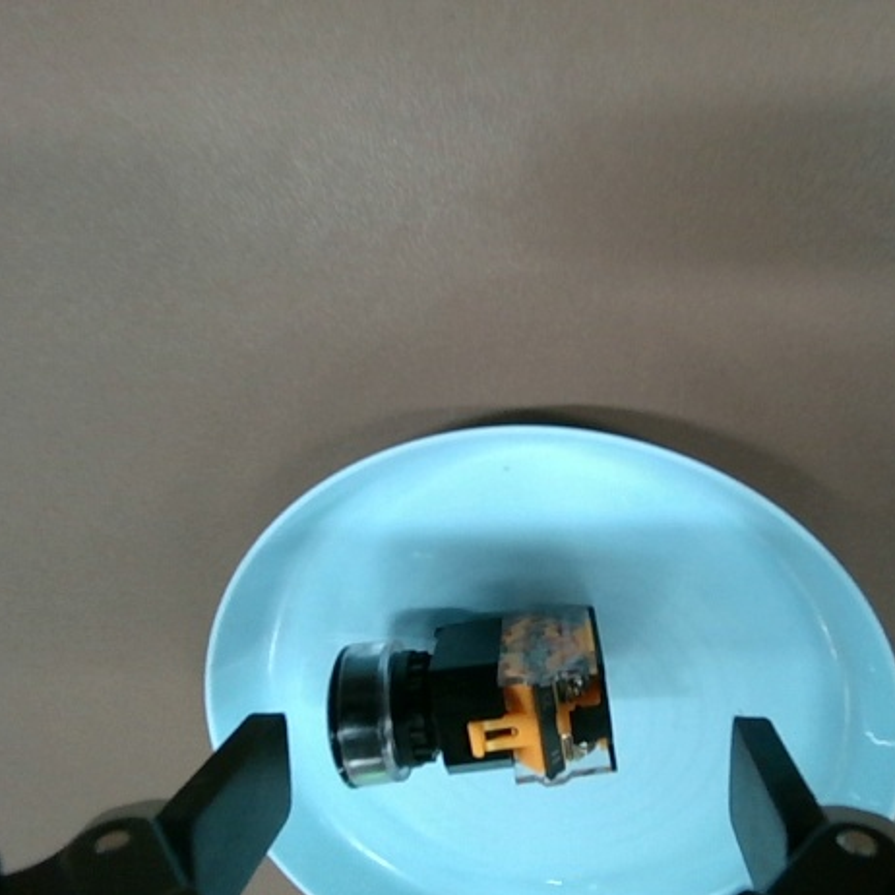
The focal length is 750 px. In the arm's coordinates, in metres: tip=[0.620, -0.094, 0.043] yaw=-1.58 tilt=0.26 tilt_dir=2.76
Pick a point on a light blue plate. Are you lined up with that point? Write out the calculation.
Light blue plate: at (706, 562)
Spot straight below the gripper: (514, 734)
Offset right in the picture ~ 0.045 m
Offset up in the picture ~ 0.030 m
Picture right, in the arm's axes = (cos(yaw), sin(yaw)) = (cos(-1.58), sin(-1.58)) = (-0.009, -1.000)
Picture up, in the arm's axes = (-sin(yaw), cos(yaw)) = (1.000, -0.009)
Move = offset right * picture right + offset up * picture up = 0.045 * (-0.009, -1.000) + 0.030 * (1.000, -0.009) = (0.030, -0.045) m
New position = tip + move = (0.620, -0.094) + (0.030, -0.045) = (0.650, -0.139) m
Length of the move = sqrt(0.030**2 + (-0.045)**2) = 0.054 m
Lined up (within 0.02 m)? 0.054 >= 0.02, so no
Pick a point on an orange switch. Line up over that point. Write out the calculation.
Orange switch: at (493, 704)
Spot straight below the gripper: (514, 734)
Offset right in the picture ~ -0.005 m
Offset up in the picture ~ 0.007 m
Picture right, in the arm's axes = (cos(yaw), sin(yaw)) = (cos(-1.58), sin(-1.58)) = (-0.009, -1.000)
Picture up, in the arm's axes = (-sin(yaw), cos(yaw)) = (1.000, -0.009)
Move = offset right * picture right + offset up * picture up = -0.005 * (-0.009, -1.000) + 0.007 * (1.000, -0.009) = (0.007, 0.005) m
New position = tip + move = (0.620, -0.094) + (0.007, 0.005) = (0.627, -0.089) m
Length of the move = sqrt(0.007**2 + 0.005**2) = 0.009 m
Lined up to begin with (within 0.02 m)? 0.009 < 0.02, so yes
